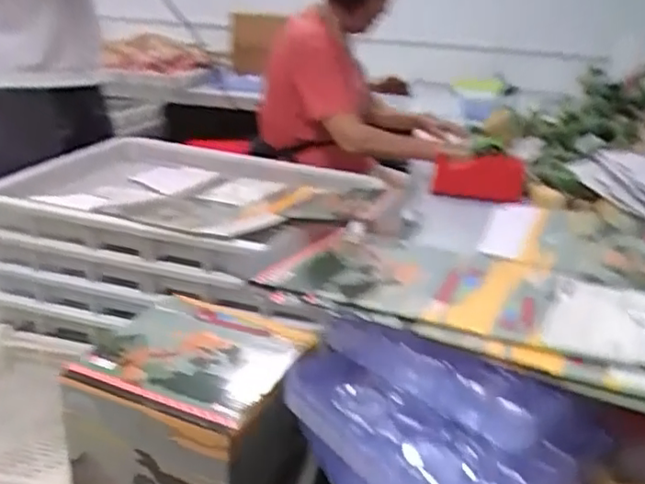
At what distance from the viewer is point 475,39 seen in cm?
193.0

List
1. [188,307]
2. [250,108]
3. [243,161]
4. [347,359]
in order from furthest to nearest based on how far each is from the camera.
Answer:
[250,108]
[243,161]
[188,307]
[347,359]

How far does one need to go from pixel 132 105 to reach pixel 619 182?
154.9cm

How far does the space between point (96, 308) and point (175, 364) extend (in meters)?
0.412

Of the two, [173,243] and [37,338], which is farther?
[37,338]

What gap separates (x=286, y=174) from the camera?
1309mm

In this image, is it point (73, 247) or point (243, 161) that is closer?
point (73, 247)

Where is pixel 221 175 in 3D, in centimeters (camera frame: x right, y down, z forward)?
(-21.5, -14.1, 132.5)

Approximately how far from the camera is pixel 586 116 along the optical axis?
133.8 cm

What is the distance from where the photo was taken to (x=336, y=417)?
1.608ft

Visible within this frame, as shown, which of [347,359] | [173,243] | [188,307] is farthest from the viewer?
[173,243]

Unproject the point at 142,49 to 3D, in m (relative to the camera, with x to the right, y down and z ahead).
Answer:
(-0.627, -0.674, 2.197)

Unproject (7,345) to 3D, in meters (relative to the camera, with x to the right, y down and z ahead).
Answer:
(-0.548, 0.182, 1.081)

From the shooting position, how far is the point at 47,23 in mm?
1347

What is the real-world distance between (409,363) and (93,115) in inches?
52.58

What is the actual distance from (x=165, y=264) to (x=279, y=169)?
41.1 centimetres

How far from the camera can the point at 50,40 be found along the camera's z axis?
4.475ft

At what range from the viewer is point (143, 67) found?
225.3 cm

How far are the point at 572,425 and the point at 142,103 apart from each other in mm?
1867

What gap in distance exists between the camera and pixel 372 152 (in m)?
1.375

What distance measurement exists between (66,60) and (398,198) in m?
0.821

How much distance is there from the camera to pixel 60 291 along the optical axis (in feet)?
3.481

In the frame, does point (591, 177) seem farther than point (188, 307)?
Yes
